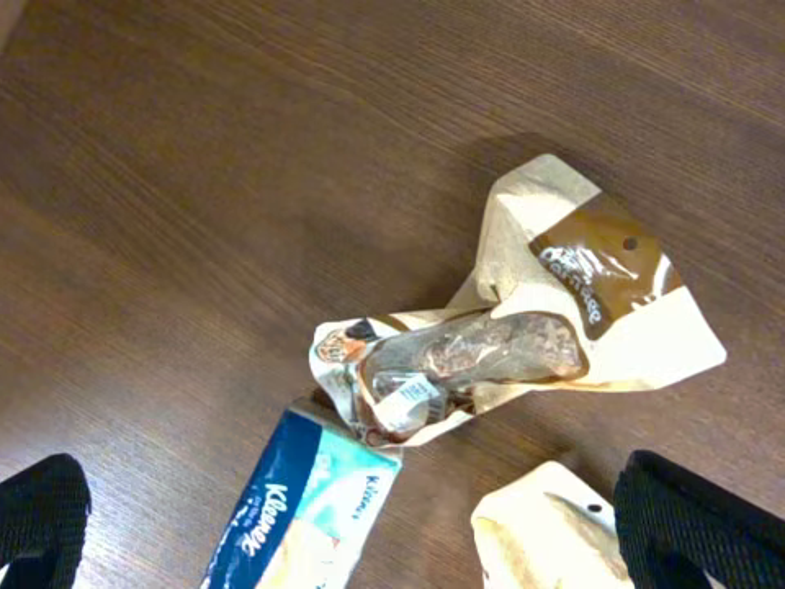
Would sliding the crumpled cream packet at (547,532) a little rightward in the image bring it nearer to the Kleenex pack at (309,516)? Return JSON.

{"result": "no"}

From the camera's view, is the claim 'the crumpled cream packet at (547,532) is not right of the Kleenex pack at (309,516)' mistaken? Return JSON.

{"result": "yes"}

